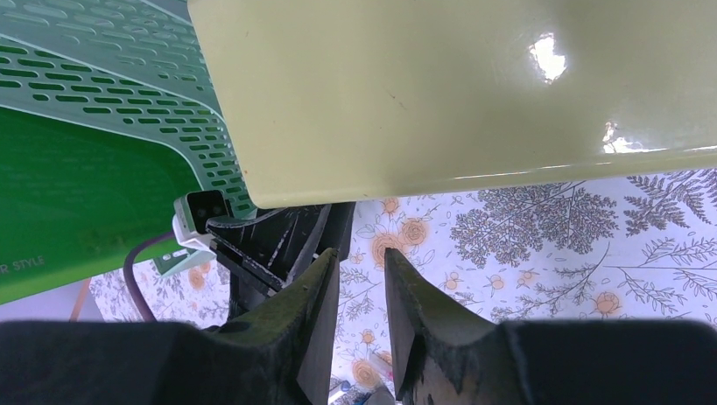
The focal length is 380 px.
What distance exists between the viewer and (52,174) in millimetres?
329

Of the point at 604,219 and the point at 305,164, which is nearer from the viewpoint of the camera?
the point at 305,164

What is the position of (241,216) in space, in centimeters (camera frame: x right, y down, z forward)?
(-14.1, 1.7, 45.8)

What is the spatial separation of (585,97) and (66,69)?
445 millimetres

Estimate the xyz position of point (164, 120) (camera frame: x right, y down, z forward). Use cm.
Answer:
(-22.1, -9.3, 43.2)

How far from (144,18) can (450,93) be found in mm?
282

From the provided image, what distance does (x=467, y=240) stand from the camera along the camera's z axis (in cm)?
37.8

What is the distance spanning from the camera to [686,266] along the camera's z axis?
291 mm

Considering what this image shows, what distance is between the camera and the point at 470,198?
1.212ft

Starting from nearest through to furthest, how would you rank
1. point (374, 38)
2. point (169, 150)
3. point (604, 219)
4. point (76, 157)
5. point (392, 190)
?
point (374, 38) < point (392, 190) < point (604, 219) < point (76, 157) < point (169, 150)

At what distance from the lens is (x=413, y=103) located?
0.181m

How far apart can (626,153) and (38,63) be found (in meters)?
0.466

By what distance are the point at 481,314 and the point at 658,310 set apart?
0.148 meters

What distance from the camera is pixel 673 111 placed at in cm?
13.8

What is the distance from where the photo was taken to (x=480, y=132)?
0.171 metres

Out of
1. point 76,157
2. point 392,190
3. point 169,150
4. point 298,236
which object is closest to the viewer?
point 392,190

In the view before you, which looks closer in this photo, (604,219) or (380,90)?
(380,90)

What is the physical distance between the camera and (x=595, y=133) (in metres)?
0.150

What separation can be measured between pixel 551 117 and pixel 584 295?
0.809 feet

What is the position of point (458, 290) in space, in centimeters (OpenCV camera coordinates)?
(10.5, 9.3, 39.4)

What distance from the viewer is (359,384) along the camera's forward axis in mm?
488

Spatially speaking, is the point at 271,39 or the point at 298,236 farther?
the point at 298,236

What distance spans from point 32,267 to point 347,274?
296 millimetres
